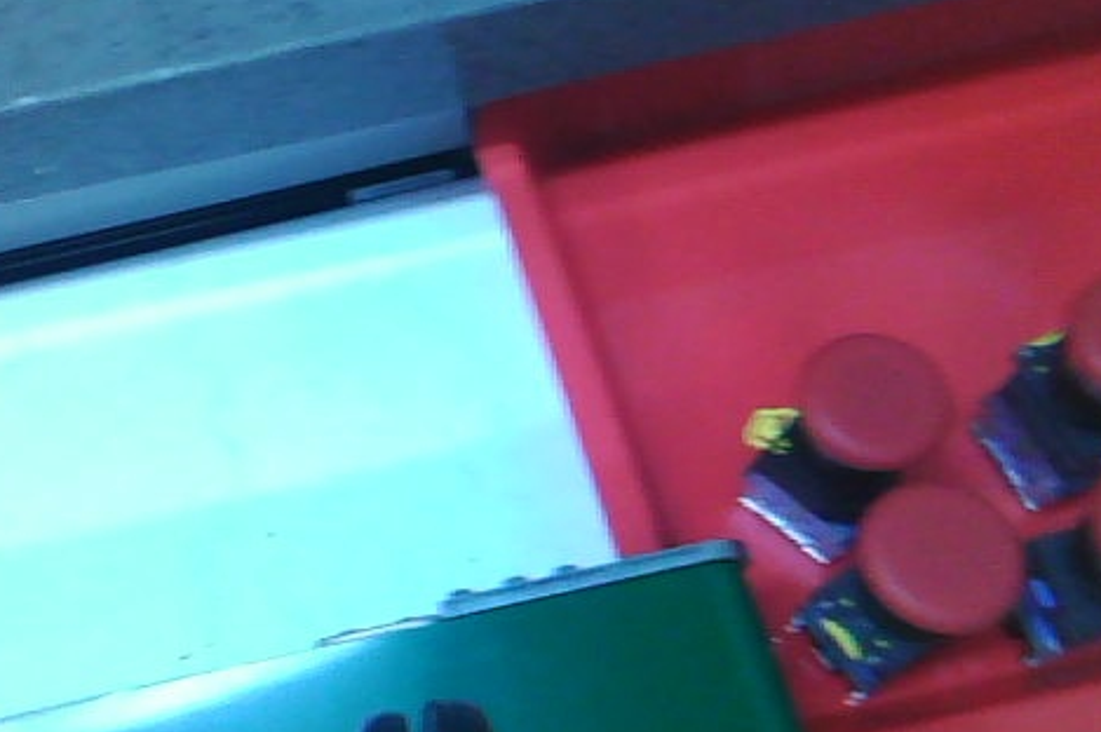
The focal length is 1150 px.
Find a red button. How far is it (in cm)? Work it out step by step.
Position in the image: (937, 552)
Edge pixels: (889, 609), (992, 507)
Size in the image = sqrt((992 - 889)^2 + (609 - 507)^2) = 145 px
Actual size ≈ 3.6 cm
Distance from the camera = focal length * actual size / size in the image = 1150 * 3.6 / 145 = 28.6 cm
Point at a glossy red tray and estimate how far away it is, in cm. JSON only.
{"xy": [937, 212], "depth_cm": 39.7}
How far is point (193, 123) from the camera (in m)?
0.34
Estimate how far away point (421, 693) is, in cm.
28.0
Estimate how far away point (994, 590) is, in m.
0.28
